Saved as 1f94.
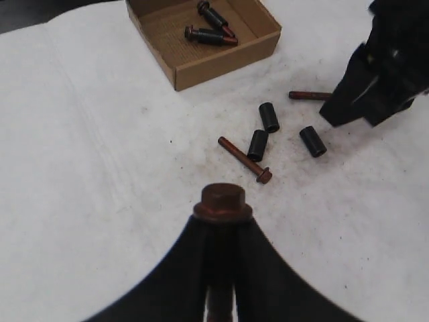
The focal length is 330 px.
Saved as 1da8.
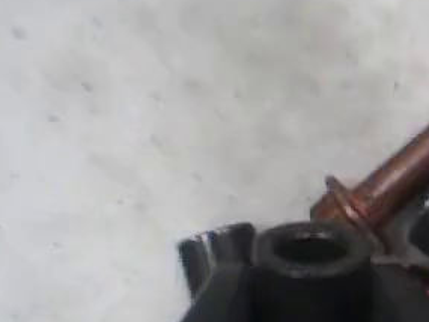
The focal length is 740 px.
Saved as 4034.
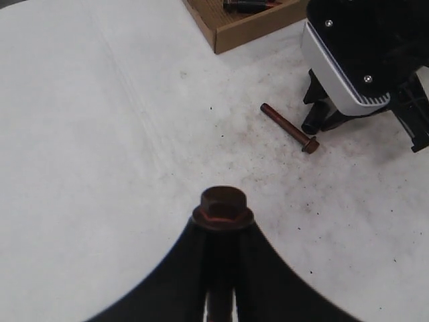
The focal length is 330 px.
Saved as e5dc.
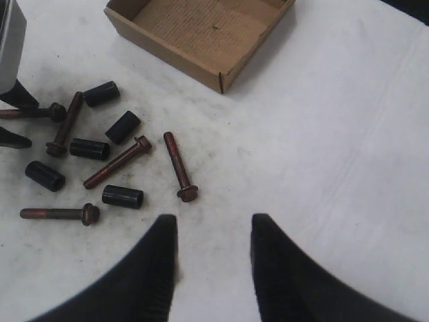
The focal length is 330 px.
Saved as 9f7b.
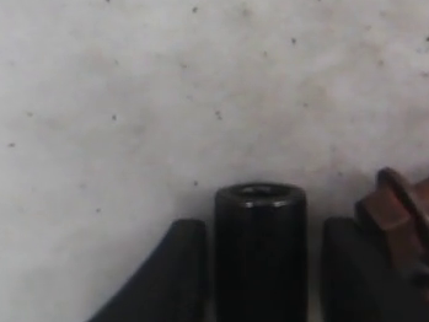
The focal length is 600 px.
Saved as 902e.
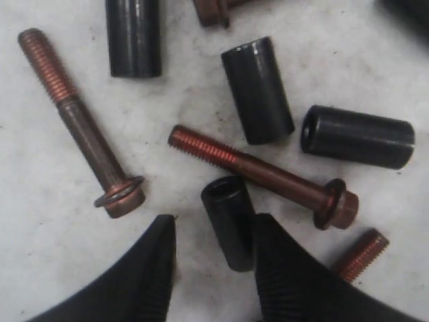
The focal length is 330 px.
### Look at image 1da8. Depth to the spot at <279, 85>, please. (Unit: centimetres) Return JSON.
{"estimate_cm": 17}

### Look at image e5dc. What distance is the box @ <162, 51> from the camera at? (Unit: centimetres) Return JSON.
{"estimate_cm": 35}

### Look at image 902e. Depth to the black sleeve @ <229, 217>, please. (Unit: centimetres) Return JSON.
{"estimate_cm": 12}

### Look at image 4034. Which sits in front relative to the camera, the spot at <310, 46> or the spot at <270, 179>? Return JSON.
{"estimate": "spot at <310, 46>"}

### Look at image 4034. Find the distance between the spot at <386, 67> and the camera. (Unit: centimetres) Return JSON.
{"estimate_cm": 21}

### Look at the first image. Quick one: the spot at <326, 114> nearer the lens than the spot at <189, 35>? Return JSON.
{"estimate": true}

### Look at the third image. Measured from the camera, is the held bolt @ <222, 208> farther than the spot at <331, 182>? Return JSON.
{"estimate": false}

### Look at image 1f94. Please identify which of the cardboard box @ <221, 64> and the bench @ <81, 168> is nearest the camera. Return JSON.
{"estimate": "bench"}

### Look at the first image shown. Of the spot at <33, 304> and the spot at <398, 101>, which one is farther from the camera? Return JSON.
{"estimate": "spot at <33, 304>"}

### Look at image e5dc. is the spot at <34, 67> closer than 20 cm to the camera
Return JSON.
{"estimate": false}

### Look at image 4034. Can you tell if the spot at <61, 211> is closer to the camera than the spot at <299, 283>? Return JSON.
{"estimate": false}

